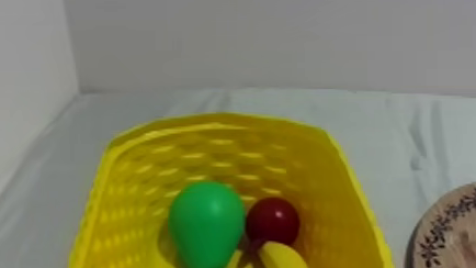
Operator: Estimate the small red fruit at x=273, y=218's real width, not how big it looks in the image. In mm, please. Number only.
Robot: 46
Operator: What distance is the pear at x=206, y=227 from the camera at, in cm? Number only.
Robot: 33.9
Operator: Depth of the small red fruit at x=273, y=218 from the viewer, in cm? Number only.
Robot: 36.4
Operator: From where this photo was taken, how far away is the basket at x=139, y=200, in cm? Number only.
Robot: 37.6
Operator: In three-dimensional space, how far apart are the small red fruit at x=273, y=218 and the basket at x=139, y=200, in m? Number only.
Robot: 0.120
